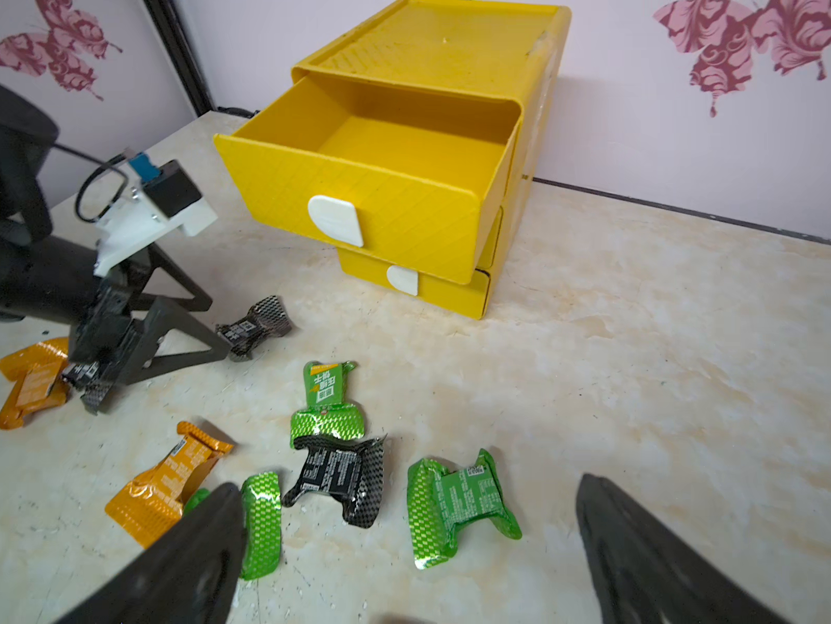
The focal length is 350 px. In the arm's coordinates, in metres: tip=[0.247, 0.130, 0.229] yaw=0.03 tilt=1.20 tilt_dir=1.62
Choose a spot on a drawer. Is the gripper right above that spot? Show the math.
Drawer: pixel (401, 179)
Going straight down, the gripper lands at: (427, 589)
Offset right in the picture: about -0.008 m
Offset up in the picture: about 0.147 m
Picture right, in the arm's axes = (cos(yaw), sin(yaw)) = (cos(0.03), sin(0.03)) = (1.000, 0.030)
Picture up, in the arm's axes = (-sin(yaw), cos(yaw)) = (-0.030, 1.000)
Move = offset right * picture right + offset up * picture up = -0.008 * (1.000, 0.030) + 0.147 * (-0.030, 1.000) = (-0.012, 0.147) m
Target = tip + move = (0.247, 0.130) + (-0.012, 0.147) = (0.235, 0.277) m
Length of the move = sqrt((-0.012)^2 + 0.147^2) = 0.147 m
Lined up (within 0.02 m)? 0.147 >= 0.02, so no
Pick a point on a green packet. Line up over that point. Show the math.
Green packet: pixel (457, 504)
Going straight down, the gripper lands at: (427, 589)
Offset right in the picture: about 0.024 m
Offset up in the picture: about 0.048 m
Picture right, in the arm's axes = (cos(yaw), sin(yaw)) = (cos(0.03), sin(0.03)) = (1.000, 0.030)
Picture up, in the arm's axes = (-sin(yaw), cos(yaw)) = (-0.030, 1.000)
Move = offset right * picture right + offset up * picture up = 0.024 * (1.000, 0.030) + 0.048 * (-0.030, 1.000) = (0.023, 0.049) m
Target = tip + move = (0.247, 0.130) + (0.023, 0.049) = (0.270, 0.179) m
Length of the move = sqrt(0.023^2 + 0.049^2) = 0.054 m
Lined up to begin with (within 0.02 m)? 0.054 >= 0.02, so no
